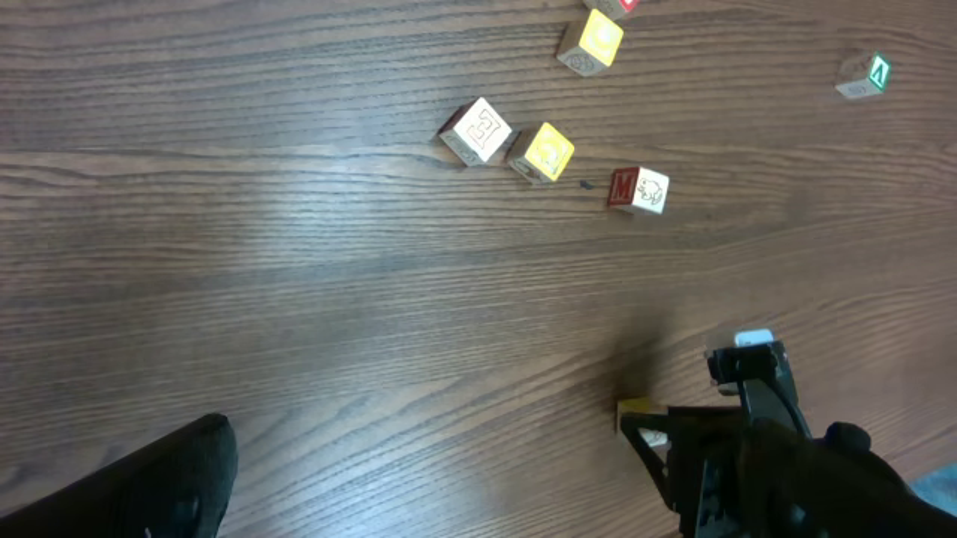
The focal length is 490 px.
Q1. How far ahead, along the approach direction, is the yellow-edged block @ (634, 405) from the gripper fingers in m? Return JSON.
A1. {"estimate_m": 0.249}

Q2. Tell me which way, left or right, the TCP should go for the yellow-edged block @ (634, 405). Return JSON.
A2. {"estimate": "right"}

